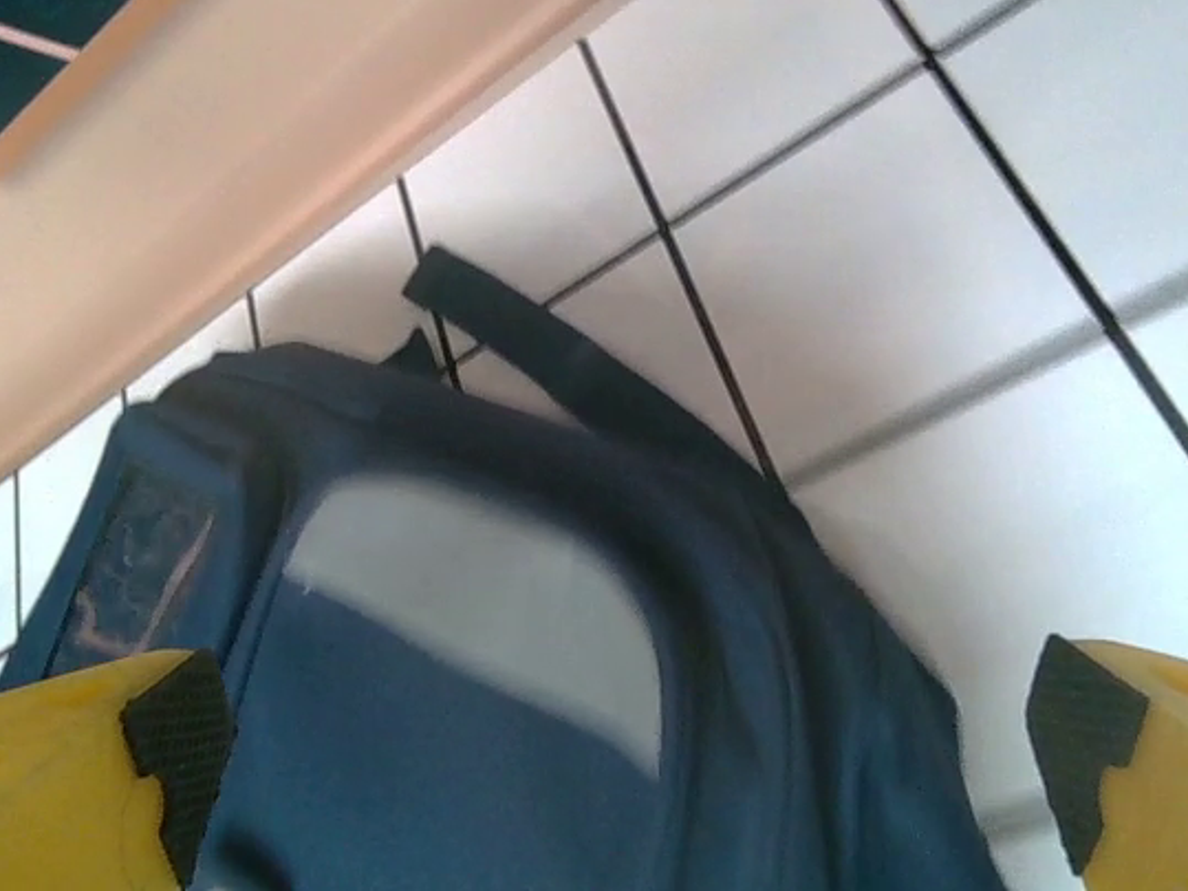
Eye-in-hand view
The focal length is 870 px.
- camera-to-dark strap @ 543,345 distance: 318 millimeters
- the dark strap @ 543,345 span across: 24 millimeters
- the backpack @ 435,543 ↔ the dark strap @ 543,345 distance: 122 millimeters
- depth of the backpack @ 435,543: 208 millimeters
